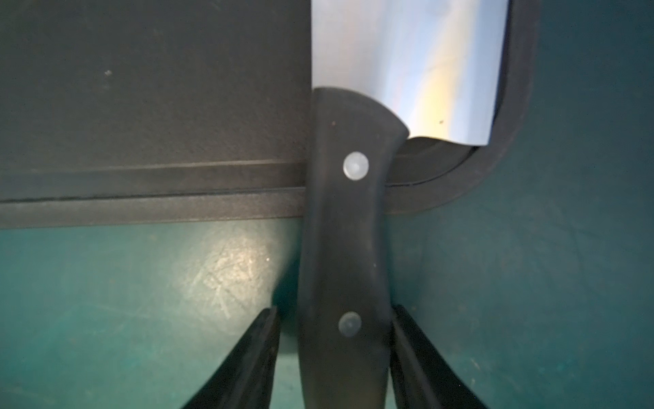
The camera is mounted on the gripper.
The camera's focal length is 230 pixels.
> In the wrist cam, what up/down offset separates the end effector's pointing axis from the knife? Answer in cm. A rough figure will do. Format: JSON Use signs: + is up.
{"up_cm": 9}
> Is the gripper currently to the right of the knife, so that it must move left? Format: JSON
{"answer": false}
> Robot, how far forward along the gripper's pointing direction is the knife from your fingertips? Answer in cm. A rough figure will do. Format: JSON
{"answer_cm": 2}
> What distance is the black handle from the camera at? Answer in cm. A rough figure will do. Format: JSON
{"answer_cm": 7}
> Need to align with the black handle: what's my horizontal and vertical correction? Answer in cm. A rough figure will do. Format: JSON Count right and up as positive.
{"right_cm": 0, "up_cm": 3}
